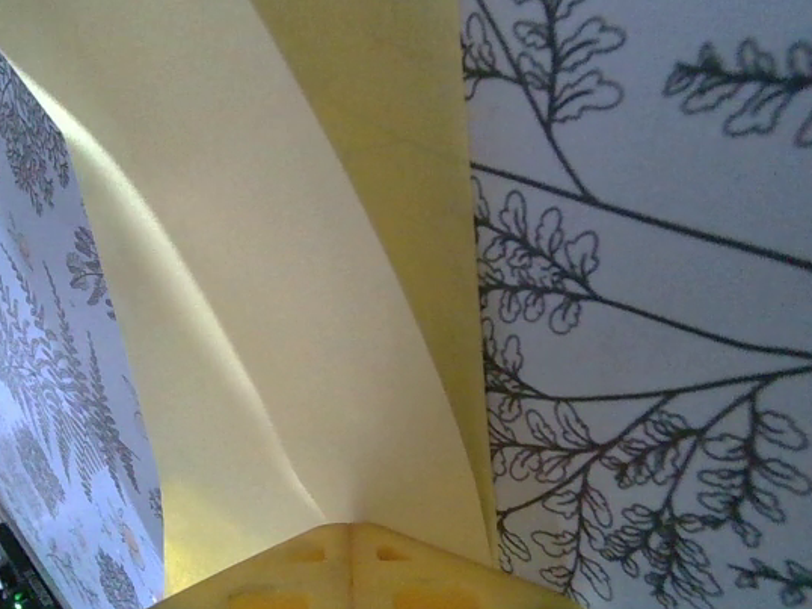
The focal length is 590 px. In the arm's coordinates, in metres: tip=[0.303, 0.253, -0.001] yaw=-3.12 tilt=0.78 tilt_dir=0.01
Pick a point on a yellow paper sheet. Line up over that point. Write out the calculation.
Yellow paper sheet: at (296, 410)
Spot straight below the gripper: (357, 550)
Gap right in the picture ~ -0.012 m
Gap up in the picture ~ 0.022 m
Picture right, in the arm's axes = (cos(yaw), sin(yaw)) = (cos(-3.12), sin(-3.12)) = (-1.000, -0.022)
Picture up, in the arm's axes = (-sin(yaw), cos(yaw)) = (0.022, -1.000)
Move = gap right * picture right + gap up * picture up = -0.012 * (-1.000, -0.022) + 0.022 * (0.022, -1.000) = (0.012, -0.022) m
New position = tip + move = (0.303, 0.253) + (0.012, -0.022) = (0.315, 0.231) m
Distance to move = sqrt(0.012**2 + (-0.022)**2) = 0.025 m
Lined up before the move (within 0.02 m)? 0.025 >= 0.02, so no
